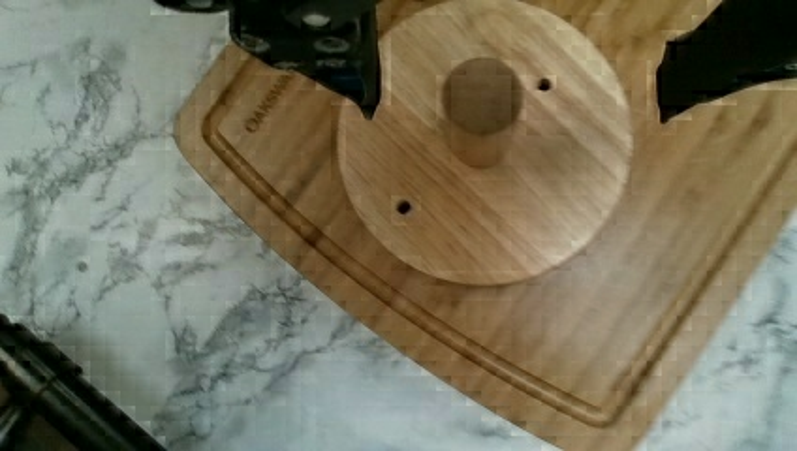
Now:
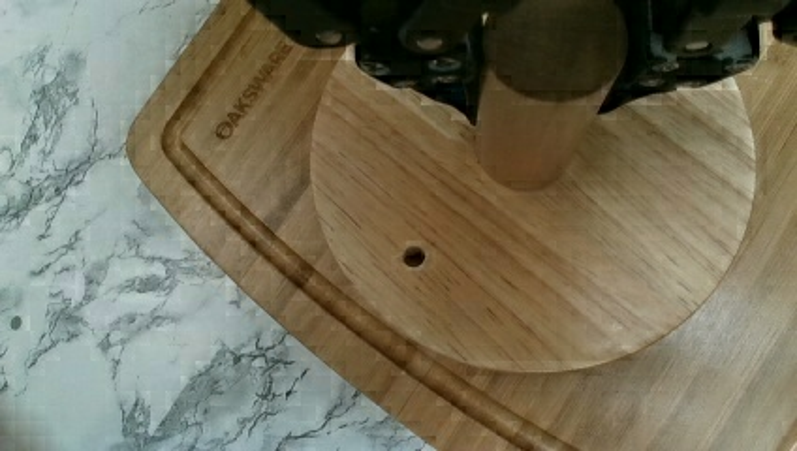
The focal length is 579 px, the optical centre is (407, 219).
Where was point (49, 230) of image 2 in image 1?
[104, 193]
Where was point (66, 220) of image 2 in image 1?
[118, 186]
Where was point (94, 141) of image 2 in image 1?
[138, 123]
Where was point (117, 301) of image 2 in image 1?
[165, 252]
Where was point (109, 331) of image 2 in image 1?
[161, 274]
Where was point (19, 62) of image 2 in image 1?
[66, 51]
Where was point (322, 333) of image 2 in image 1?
[330, 277]
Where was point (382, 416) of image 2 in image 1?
[372, 338]
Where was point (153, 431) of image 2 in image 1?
[199, 348]
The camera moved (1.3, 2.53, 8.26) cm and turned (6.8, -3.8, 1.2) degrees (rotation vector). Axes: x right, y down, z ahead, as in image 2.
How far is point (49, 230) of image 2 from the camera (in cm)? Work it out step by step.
Same point in image 1: (104, 193)
Lens distortion: small
With the camera's turn undone = (104, 193) rotated by (-6.8, 3.8, -1.2) degrees = (151, 267)
Parallax in x = 151 - 49 = 102 px
Pixels from centre = 151 - 407 = -256 px
Depth = (focal length · move right - pixels from centre · move ahead) / parallax = (579 · 1.3 - (-256) · 8.26) / 102 = (752.7 - (-2114.56)) / 102 = 2867.26 / 102 = 28.1 cm
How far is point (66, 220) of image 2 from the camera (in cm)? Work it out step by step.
Same point in image 1: (118, 186)
Lens distortion: small
With the camera's turn undone = (118, 186) rotated by (-6.8, 3.8, -1.2) degrees = (164, 260)
Parallax in x = 164 - 66 = 98 px
Pixels from centre = 164 - 407 = -243 px
Depth = (focal length · move right - pixels from centre · move ahead) / parallax = (579 · 1.3 - (-243) · 8.26) / 98 = (752.7 - (-2007.18)) / 98 = 2759.88 / 98 = 28.2 cm
